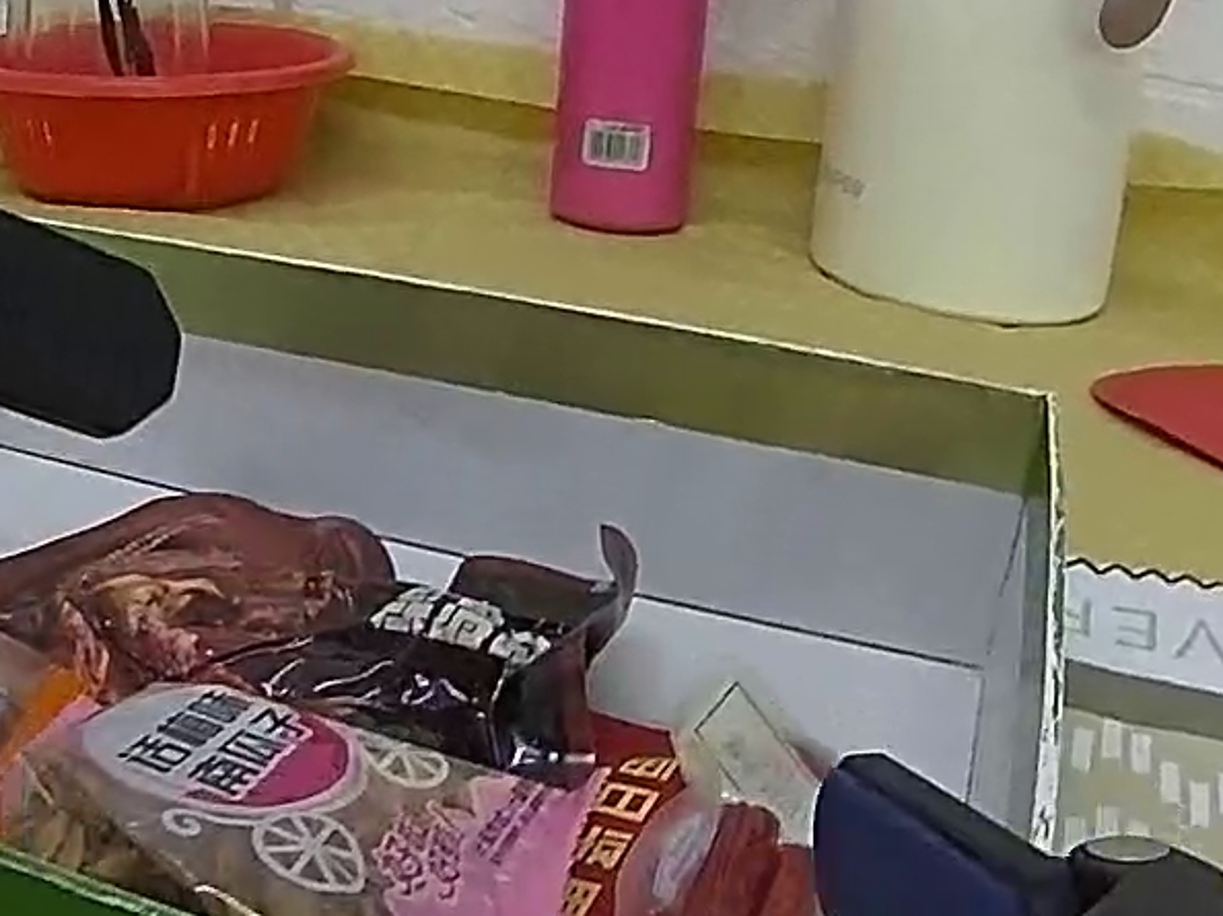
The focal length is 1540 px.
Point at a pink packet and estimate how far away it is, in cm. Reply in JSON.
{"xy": [383, 855], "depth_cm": 19.9}
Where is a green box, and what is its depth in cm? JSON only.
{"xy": [853, 540], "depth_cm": 32.9}
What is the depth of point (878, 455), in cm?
32.1
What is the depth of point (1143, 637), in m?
0.345
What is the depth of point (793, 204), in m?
0.687
